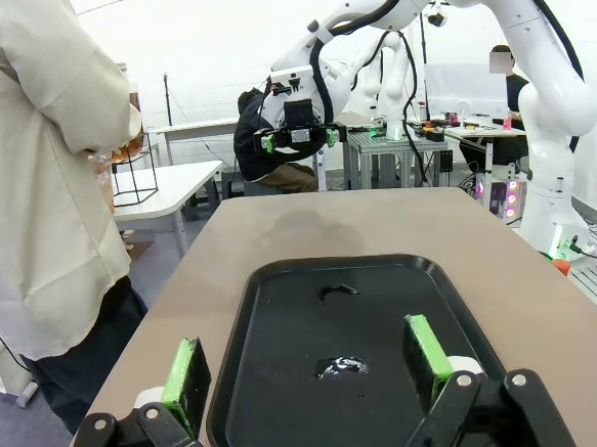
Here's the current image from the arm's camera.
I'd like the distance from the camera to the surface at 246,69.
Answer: 3.722 m
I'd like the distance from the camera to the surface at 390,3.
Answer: 0.554 m
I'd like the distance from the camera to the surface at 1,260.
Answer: 0.352 m
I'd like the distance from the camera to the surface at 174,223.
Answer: 1.067 m
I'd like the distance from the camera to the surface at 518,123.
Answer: 2.338 m
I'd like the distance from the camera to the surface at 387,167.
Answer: 2.542 m
